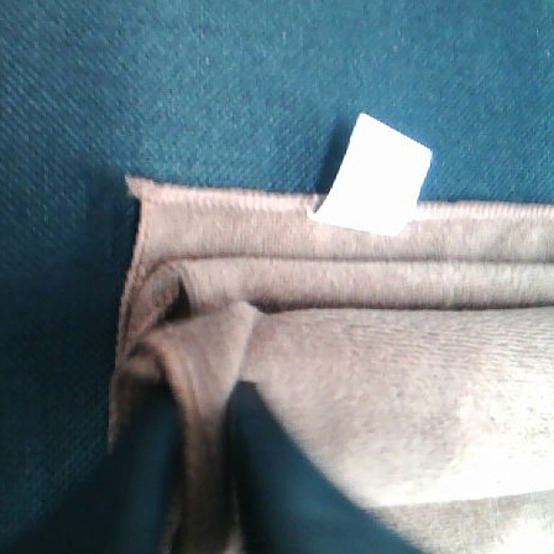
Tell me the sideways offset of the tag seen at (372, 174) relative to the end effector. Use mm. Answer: I'd say 52 millimetres to the right.
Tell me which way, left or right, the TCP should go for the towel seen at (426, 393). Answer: It's right for the towel seen at (426, 393).
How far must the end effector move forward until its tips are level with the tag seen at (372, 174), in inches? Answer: About 3.0 inches, forward only.
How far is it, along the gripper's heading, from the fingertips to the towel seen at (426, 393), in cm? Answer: Close to 3.0 centimetres.
